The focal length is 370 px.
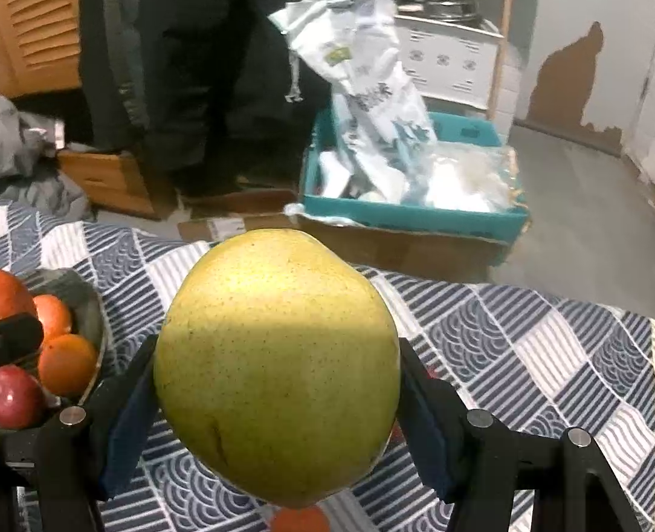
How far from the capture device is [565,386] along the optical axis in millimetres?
329

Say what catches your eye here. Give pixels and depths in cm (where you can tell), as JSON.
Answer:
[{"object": "large yellow-green pear", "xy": [280, 371], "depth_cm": 7.6}, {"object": "small orange fruit", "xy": [300, 529], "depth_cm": 22.1}, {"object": "bowl", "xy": [93, 323]}]

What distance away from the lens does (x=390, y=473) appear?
28.8 cm

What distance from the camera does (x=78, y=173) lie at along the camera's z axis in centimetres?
86.7

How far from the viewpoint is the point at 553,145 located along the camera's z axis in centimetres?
135.8

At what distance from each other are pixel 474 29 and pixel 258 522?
30.57 inches

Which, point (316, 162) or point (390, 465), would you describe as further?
point (316, 162)

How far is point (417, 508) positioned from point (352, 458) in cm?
26.1

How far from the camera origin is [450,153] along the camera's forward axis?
52.8cm

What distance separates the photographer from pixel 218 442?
0.249 feet

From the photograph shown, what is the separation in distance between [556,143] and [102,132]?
1.690 metres

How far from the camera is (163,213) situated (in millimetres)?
951

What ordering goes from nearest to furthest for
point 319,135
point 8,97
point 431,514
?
point 431,514 → point 319,135 → point 8,97

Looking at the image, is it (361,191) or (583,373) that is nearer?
(583,373)

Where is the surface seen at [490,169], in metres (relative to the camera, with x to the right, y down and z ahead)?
(0.249, -0.140, 0.512)

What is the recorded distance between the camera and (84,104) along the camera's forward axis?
845 mm

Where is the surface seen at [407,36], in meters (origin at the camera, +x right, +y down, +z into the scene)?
(0.164, -0.423, 0.594)

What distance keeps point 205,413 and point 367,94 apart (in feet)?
1.764
